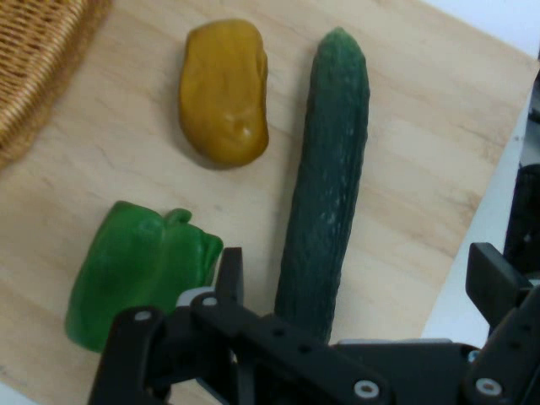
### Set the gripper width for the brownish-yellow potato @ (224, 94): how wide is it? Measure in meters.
Around 0.051 m across.

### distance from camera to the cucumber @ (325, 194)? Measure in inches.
About 11.4 in from the camera.

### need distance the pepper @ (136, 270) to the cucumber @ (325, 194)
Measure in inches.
I get 4.4 in.

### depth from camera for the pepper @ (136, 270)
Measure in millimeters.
I'd say 247 mm.

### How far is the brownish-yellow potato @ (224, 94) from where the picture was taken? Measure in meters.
Depth: 0.291 m.

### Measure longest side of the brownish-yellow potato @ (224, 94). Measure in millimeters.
Approximately 88 mm.

